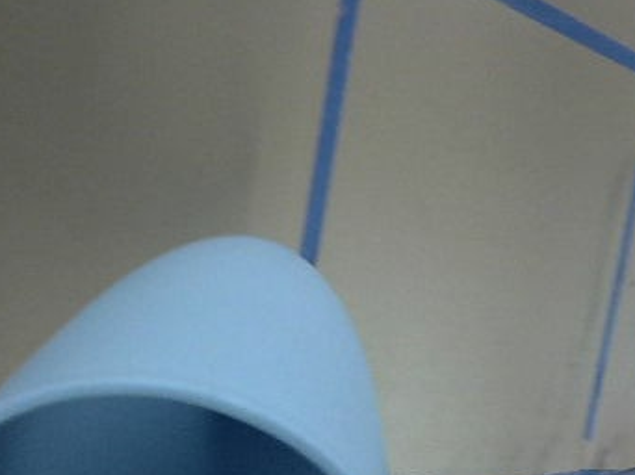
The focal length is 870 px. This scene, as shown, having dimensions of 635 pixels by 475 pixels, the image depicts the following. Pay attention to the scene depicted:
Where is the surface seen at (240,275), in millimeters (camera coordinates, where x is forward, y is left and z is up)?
(188, 17, -8)

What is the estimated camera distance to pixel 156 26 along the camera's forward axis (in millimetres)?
282

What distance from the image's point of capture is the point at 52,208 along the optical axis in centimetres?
26.7

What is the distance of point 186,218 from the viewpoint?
299 mm

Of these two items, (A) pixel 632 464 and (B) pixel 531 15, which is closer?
(B) pixel 531 15

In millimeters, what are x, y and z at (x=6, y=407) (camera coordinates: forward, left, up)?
(133, 48, -26)

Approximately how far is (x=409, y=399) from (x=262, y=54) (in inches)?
6.74

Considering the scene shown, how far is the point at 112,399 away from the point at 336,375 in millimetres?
75

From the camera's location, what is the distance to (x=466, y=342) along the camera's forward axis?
415mm

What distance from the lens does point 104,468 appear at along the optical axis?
20.8 centimetres

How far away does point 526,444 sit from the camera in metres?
0.463

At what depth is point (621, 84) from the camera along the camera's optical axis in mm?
469

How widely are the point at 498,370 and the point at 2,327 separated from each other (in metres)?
0.258

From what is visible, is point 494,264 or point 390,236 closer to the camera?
point 390,236

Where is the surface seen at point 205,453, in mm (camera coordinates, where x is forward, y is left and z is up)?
(225, 30, -57)

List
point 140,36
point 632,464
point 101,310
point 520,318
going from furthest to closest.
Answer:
1. point 632,464
2. point 520,318
3. point 140,36
4. point 101,310

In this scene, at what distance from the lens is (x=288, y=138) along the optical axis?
0.323m

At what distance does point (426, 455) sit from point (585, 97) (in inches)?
7.81

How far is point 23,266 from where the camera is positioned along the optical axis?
0.263 meters

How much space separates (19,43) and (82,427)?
11.5cm

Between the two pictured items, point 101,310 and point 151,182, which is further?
point 151,182

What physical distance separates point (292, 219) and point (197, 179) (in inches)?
1.80

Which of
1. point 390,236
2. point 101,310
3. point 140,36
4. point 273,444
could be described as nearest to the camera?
point 101,310
